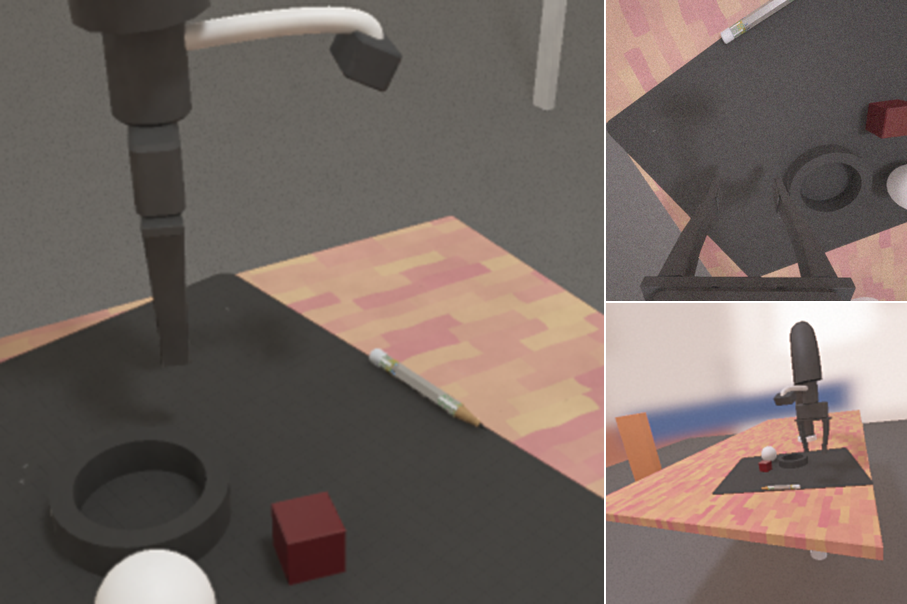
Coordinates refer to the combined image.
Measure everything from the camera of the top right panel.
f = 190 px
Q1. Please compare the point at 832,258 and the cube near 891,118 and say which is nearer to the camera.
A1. cube near 891,118

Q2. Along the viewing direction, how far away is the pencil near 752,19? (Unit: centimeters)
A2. 17.3

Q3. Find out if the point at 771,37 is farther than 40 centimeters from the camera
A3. nope

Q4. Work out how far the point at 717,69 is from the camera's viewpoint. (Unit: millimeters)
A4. 198

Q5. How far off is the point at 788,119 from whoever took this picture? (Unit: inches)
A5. 8.9

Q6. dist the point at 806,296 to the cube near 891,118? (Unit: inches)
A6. 7.3

